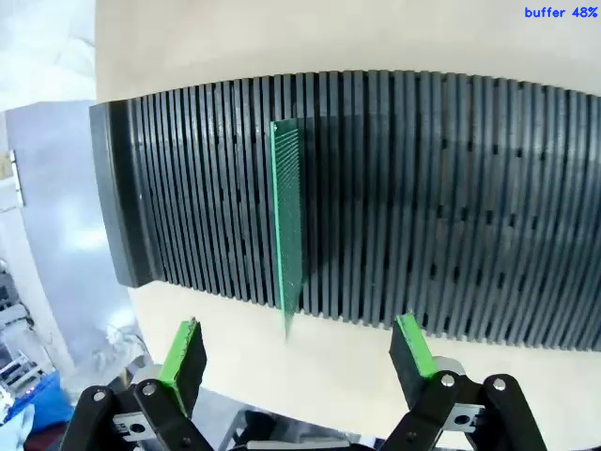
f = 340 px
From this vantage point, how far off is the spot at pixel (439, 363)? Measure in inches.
4.3
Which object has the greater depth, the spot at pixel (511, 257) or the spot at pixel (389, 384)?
spot at pixel (389, 384)
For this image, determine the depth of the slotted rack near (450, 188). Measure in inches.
7.7
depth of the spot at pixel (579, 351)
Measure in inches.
7.4
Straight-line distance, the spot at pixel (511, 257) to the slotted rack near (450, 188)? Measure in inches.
2.5
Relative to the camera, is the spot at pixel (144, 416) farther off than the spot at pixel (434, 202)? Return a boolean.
false
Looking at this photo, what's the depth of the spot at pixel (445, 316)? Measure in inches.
8.8
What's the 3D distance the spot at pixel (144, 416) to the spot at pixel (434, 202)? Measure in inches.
7.5
